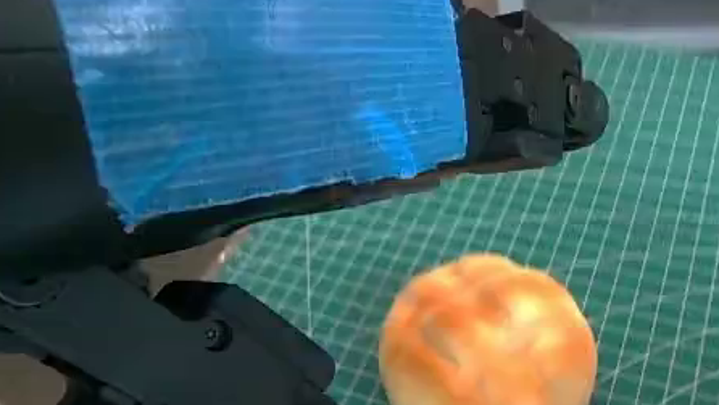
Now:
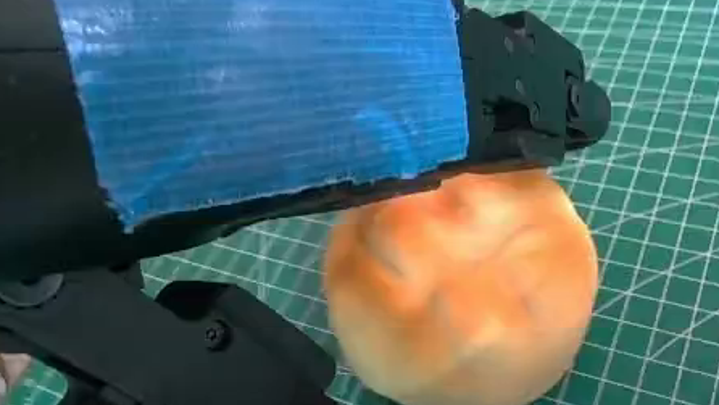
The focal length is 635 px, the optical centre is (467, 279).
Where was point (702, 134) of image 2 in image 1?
[668, 244]
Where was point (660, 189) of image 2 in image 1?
[637, 288]
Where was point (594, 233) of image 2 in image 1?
[588, 321]
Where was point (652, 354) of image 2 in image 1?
out of view
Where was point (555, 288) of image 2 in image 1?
[569, 374]
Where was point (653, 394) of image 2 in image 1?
out of view
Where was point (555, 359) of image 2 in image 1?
out of view
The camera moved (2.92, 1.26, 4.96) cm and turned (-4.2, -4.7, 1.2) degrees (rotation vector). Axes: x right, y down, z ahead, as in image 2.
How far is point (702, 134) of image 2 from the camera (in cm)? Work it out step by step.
Match in image 1: (668, 244)
Lens distortion: small
Without the rotation = (668, 244) rotated by (4.2, 4.7, -1.2) degrees = (727, 190)
Shift in y = 190 - 134 = 56 px
Pixels from centre = 190 - 279 = -89 px
Depth = (focal length * move down - pixels from centre * move ahead) / shift = (635 * 1.26 - (-89) * 4.96) / 56 = (800.1 - (-441.44)) / 56 = 1241.54 / 56 = 22.2 cm
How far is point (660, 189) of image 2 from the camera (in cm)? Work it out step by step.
Match in image 1: (637, 288)
Lens distortion: small
Without the rotation = (637, 288) rotated by (4.2, 4.7, -1.2) degrees = (694, 237)
Shift in y = 237 - 189 = 48 px
Pixels from centre = 237 - 279 = -42 px
Depth = (focal length * move down - pixels from centre * move ahead) / shift = (635 * 1.26 - (-42) * 4.96) / 48 = (800.1 - (-208.32)) / 48 = 1008.42 / 48 = 21.0 cm
